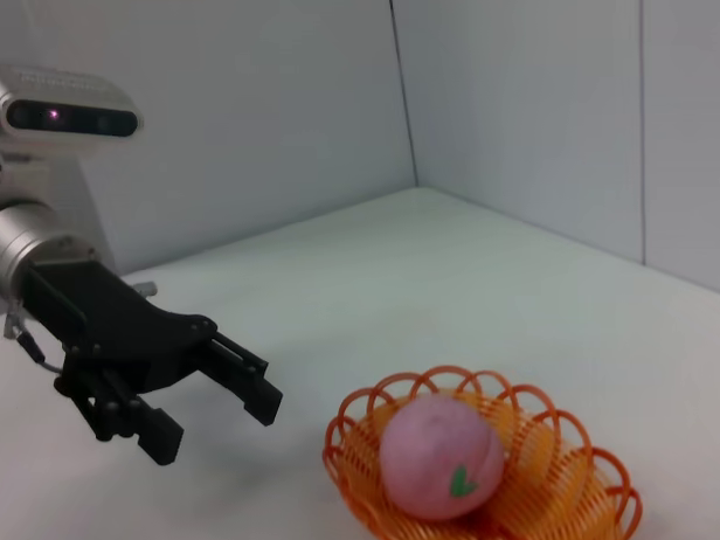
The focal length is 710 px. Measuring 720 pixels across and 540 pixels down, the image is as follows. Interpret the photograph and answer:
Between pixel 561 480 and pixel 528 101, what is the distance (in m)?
0.432

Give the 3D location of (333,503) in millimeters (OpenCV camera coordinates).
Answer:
(-16, 139, 423)

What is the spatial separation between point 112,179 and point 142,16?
18.2 cm

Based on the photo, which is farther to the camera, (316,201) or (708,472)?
(316,201)

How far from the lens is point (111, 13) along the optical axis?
0.764 m

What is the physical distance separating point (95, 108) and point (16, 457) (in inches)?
11.09

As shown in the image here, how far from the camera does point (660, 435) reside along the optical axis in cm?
42.8

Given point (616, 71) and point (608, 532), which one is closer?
point (608, 532)

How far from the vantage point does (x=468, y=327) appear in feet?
1.939

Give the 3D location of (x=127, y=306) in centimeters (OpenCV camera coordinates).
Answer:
(-13.3, 2.1, 40.9)

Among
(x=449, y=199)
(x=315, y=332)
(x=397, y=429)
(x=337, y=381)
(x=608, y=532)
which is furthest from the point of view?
(x=449, y=199)

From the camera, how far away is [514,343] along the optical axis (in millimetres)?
554

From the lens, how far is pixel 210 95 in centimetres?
83.5

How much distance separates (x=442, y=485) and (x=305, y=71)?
0.632 m

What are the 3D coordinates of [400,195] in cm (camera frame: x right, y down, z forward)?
(5.5, -10.2, 96.5)

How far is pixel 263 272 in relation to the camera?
2.579 ft

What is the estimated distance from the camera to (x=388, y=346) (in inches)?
23.06

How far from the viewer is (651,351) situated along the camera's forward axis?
512 millimetres

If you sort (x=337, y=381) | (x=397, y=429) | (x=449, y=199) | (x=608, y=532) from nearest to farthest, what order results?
(x=608, y=532) → (x=397, y=429) → (x=337, y=381) → (x=449, y=199)

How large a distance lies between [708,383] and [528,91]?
13.63 inches

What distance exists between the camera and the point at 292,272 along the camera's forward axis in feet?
2.529

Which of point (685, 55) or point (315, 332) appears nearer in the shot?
point (685, 55)

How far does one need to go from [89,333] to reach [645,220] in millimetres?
458
